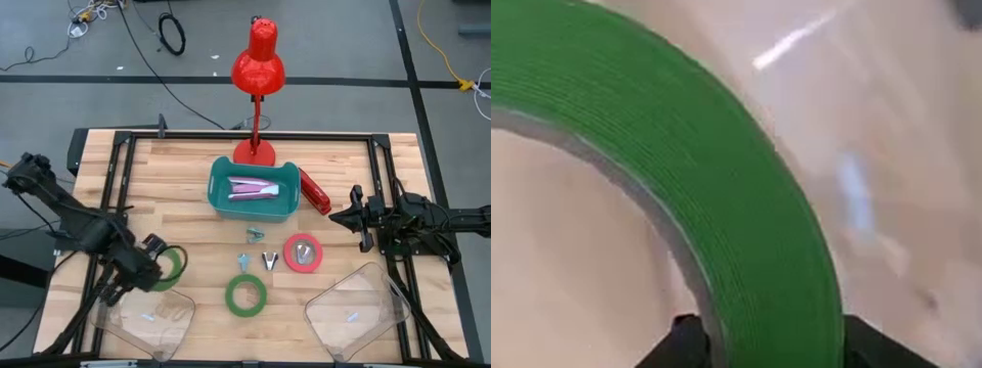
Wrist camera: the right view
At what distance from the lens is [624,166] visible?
8.9 cm

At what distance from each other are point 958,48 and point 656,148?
25.3cm

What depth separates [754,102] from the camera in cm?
28.9

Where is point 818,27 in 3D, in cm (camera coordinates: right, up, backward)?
(3.7, 7.1, -29.4)

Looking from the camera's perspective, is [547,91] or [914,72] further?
[914,72]

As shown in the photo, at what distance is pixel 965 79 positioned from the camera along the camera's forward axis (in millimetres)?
306

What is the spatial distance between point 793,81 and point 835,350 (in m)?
0.213

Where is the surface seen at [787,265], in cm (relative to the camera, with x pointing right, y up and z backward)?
(0.7, -1.2, -9.0)

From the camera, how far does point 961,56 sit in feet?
1.003

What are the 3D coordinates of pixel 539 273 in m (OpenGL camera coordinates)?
(-0.089, -0.040, -0.275)

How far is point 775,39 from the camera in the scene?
29.0cm

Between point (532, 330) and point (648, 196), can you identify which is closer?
point (648, 196)

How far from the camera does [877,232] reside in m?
0.300

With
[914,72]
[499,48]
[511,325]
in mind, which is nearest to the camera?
[499,48]

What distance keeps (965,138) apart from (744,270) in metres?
0.245

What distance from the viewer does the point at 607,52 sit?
0.287 feet

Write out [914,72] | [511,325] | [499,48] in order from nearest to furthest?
[499,48] < [511,325] < [914,72]

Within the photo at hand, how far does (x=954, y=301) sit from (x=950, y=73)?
0.111 meters

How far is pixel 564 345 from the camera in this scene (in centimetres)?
27.7

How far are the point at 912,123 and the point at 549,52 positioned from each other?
0.241 meters

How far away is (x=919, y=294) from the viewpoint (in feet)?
1.000

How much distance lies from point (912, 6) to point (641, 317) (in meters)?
0.192

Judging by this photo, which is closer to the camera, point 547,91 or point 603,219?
point 547,91
